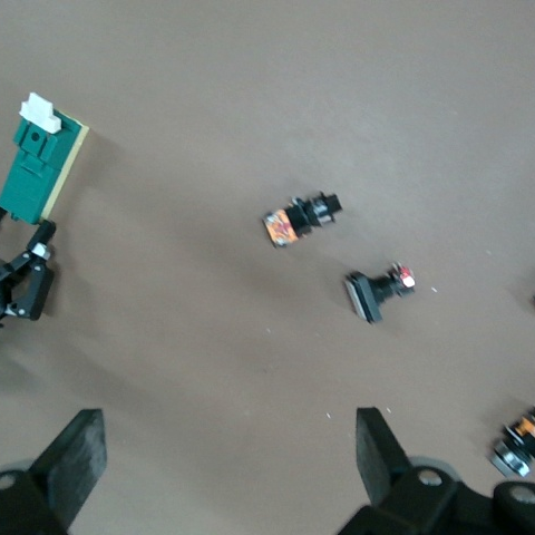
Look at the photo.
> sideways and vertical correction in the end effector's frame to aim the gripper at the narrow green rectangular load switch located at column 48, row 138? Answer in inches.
left 7.5, then up 6.2
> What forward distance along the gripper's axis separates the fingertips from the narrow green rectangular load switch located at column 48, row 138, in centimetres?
28.0
